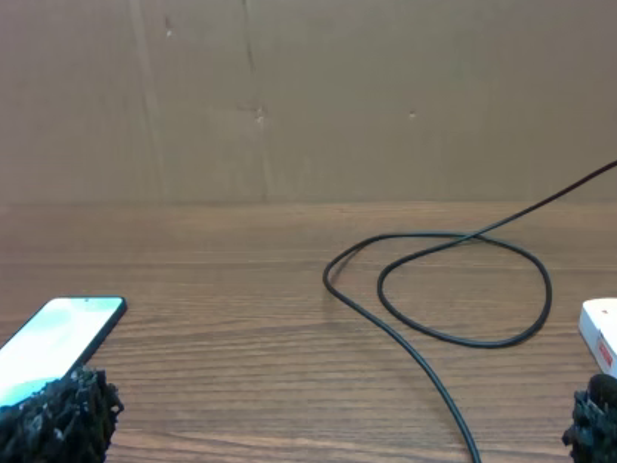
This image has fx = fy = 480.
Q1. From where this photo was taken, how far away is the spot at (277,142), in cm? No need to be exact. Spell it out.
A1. Sixty-two centimetres

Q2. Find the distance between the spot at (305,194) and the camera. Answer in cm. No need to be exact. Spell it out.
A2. Sixty-four centimetres

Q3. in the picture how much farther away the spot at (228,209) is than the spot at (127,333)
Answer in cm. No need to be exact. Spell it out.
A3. Twenty-two centimetres

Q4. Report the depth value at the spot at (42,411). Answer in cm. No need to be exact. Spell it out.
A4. Eight centimetres

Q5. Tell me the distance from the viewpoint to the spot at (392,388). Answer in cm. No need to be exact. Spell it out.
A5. Thirty-three centimetres

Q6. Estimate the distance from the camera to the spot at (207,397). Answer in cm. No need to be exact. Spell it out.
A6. Thirty-five centimetres

